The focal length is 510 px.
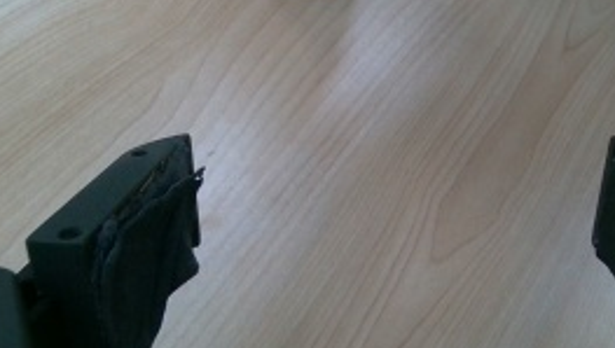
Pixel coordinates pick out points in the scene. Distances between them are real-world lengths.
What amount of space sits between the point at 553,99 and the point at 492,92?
29mm

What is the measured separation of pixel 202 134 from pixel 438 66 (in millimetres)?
108

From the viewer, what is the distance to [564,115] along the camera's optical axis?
8.69 inches

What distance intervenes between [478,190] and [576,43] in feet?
0.323

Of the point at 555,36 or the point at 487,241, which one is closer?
the point at 487,241

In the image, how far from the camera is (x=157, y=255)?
76mm

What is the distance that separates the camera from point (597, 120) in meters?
0.221

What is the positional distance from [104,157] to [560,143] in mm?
189

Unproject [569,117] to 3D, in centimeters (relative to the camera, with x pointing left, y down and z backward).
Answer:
(-11.9, -2.5, -22.0)

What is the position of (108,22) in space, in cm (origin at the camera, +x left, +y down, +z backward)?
(8.4, -6.5, -22.1)

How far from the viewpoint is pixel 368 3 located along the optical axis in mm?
235

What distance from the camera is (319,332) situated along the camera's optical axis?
0.593 ft

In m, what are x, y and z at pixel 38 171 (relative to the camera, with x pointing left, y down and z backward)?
(0.099, -0.001, -0.195)

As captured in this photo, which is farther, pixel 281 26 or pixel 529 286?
pixel 281 26

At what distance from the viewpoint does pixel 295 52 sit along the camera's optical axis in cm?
22.2

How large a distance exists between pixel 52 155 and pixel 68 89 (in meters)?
0.028

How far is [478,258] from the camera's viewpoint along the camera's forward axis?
0.638 ft

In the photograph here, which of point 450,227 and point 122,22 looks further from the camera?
point 122,22

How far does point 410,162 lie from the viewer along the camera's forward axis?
20.7 centimetres

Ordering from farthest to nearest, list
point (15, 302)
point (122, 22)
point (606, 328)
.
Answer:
point (122, 22), point (606, 328), point (15, 302)

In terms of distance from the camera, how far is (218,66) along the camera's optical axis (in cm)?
21.6

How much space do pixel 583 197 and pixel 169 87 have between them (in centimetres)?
17.9

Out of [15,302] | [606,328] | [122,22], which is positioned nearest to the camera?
[15,302]
